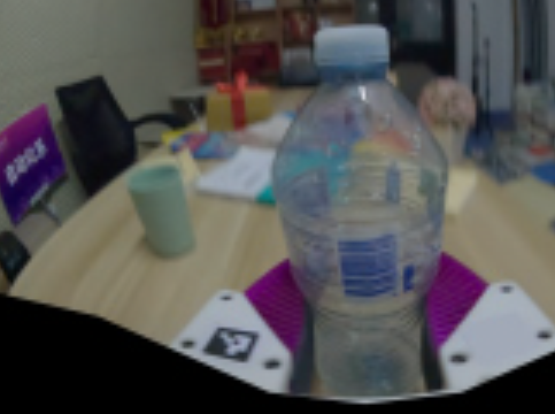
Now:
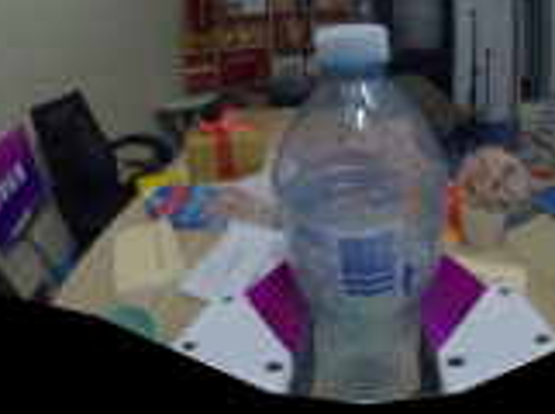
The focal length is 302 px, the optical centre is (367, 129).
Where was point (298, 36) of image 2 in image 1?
[305, 29]
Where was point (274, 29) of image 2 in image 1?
[282, 23]
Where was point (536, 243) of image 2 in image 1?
[517, 198]
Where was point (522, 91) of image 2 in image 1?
[523, 79]
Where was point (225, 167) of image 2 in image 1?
[238, 120]
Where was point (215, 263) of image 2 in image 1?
[226, 170]
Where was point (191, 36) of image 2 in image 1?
[204, 30]
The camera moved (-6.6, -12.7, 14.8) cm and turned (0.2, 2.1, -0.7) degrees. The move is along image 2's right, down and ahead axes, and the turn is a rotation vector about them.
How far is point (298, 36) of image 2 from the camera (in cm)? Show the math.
Match in image 1: (305, 29)
Lens distortion: small
With the camera's turn undone = (305, 29) rotated by (-0.2, -2.1, 0.7) degrees = (295, 29)
Parallax in y = 29 − 36 = -7 px, too small to triangulate
Depth ≈ 292.6 cm
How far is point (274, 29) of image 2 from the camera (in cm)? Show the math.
Match in image 1: (282, 23)
Lens distortion: too large to triangulate
Depth ≈ 297.8 cm
